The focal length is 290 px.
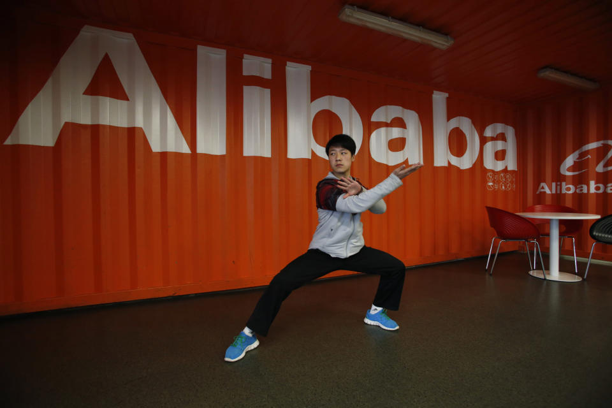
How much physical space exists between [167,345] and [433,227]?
382 cm

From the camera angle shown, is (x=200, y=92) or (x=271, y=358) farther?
(x=200, y=92)

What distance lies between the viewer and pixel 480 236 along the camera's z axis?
16.0 feet

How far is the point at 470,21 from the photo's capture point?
2865mm

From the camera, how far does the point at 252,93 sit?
10.8 feet

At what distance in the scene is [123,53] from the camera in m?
2.81

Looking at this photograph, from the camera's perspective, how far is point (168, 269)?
296 centimetres

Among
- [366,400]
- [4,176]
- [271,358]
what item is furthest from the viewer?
[4,176]

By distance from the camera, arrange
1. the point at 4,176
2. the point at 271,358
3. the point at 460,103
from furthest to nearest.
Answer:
the point at 460,103, the point at 4,176, the point at 271,358

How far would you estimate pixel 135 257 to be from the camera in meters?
2.85

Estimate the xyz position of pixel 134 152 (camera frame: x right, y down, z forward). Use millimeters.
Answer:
(-1663, -503, 2848)

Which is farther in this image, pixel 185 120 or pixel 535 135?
pixel 535 135

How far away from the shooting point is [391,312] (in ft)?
8.50

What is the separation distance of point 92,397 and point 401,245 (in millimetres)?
3669

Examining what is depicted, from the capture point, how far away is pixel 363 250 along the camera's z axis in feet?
7.25

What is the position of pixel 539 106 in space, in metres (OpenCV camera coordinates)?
(4.04, -1.70, 5.10)

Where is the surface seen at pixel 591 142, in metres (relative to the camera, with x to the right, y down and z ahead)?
(4.37, -0.94, 4.49)

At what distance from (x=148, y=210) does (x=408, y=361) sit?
2.59 meters

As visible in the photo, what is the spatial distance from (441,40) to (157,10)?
9.07 feet

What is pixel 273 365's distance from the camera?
1751mm

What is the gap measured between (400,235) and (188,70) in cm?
334

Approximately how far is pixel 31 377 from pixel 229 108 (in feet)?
8.65

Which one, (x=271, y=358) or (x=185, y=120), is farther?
(x=185, y=120)
